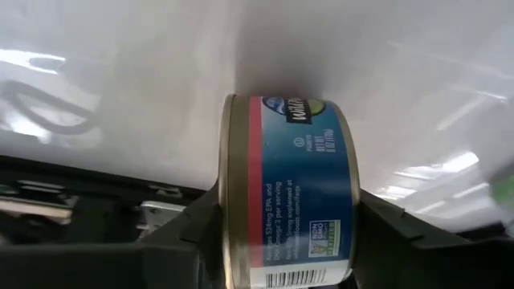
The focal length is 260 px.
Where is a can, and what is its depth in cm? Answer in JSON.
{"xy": [287, 179], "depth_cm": 7.7}
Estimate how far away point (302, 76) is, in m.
0.120
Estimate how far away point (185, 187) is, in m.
0.228
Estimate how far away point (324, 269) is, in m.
0.082
